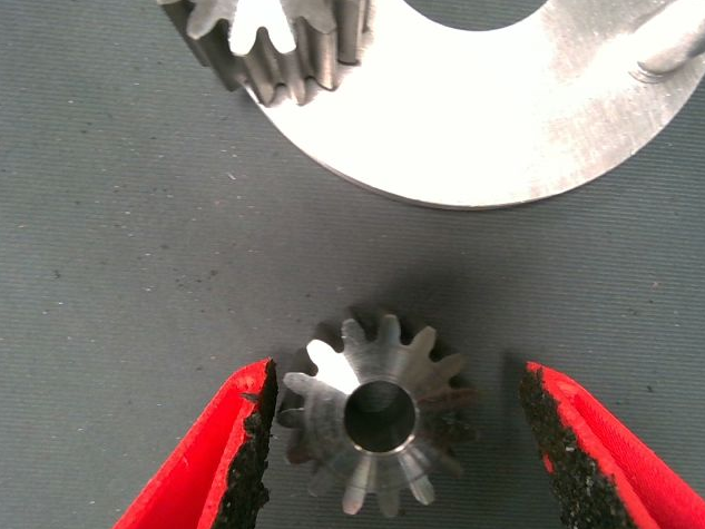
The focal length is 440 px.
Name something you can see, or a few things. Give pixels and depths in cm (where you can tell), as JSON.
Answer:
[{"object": "smaller gear", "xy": [375, 427]}, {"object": "round metal plate", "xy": [498, 131], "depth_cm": 10.9}, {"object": "dark mat", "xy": [109, 221], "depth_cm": 11.3}]

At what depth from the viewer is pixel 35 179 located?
11.3 cm

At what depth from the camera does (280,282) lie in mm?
115

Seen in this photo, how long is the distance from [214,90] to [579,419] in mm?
112

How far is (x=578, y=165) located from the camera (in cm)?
11.0

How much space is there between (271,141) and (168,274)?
44mm

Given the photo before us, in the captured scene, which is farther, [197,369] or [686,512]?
[197,369]

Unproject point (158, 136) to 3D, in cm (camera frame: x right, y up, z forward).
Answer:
(-5.0, 3.3, 11.4)

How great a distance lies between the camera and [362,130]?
0.108m

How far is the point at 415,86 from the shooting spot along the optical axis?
108 millimetres

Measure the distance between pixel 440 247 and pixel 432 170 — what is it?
2.0 cm

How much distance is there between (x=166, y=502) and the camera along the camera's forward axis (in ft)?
0.206

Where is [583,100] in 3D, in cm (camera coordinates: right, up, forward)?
(5.9, 4.2, 10.9)

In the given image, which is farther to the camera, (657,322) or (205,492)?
(657,322)

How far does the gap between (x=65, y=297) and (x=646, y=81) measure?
16.0 cm

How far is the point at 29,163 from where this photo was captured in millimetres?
113

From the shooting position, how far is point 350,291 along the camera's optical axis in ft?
0.378
